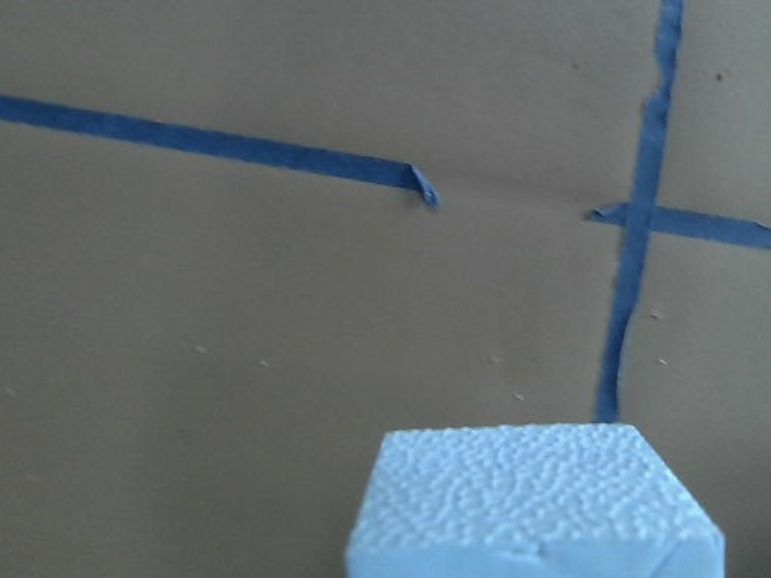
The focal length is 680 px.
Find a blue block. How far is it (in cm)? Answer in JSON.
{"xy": [507, 500], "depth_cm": 9.9}
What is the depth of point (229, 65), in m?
0.265
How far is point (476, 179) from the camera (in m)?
0.264
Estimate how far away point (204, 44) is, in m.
0.265
